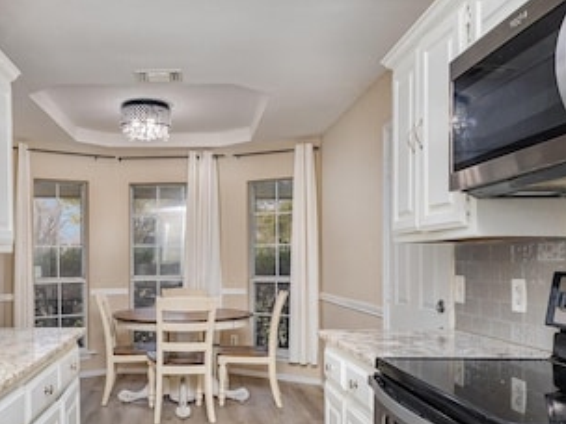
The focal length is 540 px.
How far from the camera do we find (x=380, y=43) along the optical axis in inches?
121

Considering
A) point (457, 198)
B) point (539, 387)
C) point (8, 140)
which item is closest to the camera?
point (539, 387)

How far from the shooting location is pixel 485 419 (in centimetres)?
112

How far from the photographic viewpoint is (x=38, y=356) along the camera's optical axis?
1648mm

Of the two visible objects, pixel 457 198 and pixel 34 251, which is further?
pixel 34 251

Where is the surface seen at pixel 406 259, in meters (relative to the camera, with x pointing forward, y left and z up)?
(3.19, -0.67, -0.28)

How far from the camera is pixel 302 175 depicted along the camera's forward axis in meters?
5.10

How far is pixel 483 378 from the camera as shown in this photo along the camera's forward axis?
1492 millimetres

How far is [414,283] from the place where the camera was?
306cm

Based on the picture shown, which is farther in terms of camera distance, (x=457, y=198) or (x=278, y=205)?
(x=278, y=205)

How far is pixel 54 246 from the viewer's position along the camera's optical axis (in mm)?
4961

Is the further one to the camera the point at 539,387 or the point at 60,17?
the point at 60,17

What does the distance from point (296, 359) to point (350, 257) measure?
4.32 feet

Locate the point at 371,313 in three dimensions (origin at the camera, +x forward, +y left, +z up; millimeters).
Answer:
(3780, -580, -709)

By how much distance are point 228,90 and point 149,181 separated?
1.76 m

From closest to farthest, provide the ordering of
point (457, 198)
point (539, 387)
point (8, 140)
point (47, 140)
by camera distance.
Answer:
point (539, 387), point (457, 198), point (8, 140), point (47, 140)

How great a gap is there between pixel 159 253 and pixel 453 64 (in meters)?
4.09

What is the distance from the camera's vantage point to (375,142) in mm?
3744

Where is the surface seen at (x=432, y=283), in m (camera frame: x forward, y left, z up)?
(2.81, -0.72, -0.37)

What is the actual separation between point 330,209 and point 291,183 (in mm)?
692

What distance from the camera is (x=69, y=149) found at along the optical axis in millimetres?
4984

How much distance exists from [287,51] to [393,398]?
2119 mm

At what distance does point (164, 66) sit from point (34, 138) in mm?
2093
